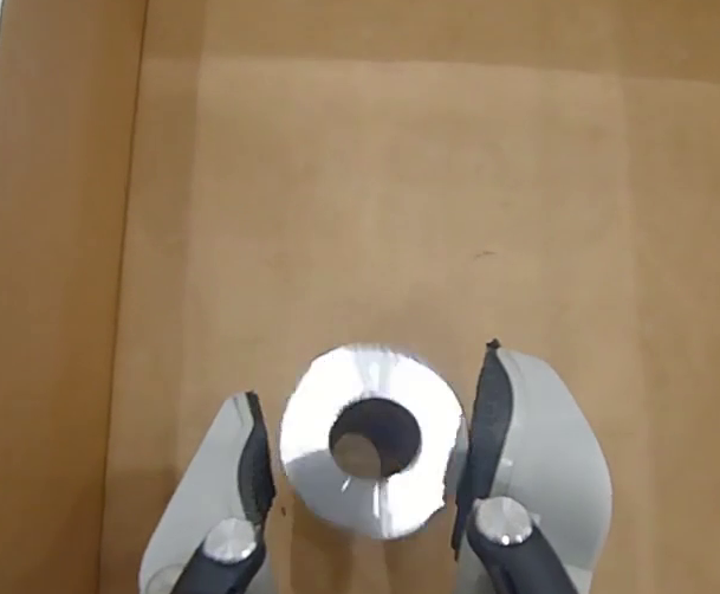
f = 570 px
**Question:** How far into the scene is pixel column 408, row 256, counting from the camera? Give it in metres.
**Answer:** 0.173 m

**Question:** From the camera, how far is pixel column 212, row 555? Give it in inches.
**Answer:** 3.2 in

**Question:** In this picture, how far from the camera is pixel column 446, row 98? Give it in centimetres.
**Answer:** 18.9 cm

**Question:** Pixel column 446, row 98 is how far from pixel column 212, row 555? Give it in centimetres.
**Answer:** 15.6 cm

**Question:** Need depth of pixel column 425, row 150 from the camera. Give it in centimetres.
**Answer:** 18.4 cm

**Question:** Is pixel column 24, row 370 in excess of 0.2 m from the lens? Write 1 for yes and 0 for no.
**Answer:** 0

